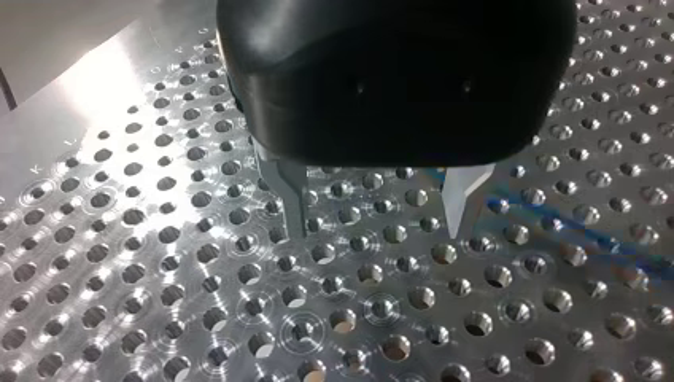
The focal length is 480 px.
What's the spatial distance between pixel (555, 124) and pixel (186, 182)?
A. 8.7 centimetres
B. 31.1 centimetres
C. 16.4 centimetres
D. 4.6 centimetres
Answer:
C
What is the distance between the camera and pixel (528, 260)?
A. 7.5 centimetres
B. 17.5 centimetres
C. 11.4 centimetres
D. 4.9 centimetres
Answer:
B
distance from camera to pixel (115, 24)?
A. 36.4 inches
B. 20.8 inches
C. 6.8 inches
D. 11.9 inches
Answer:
D
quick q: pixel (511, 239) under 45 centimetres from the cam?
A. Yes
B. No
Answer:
A
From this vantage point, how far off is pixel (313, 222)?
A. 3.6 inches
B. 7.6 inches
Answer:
B
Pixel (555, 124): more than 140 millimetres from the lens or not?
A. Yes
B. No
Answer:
A
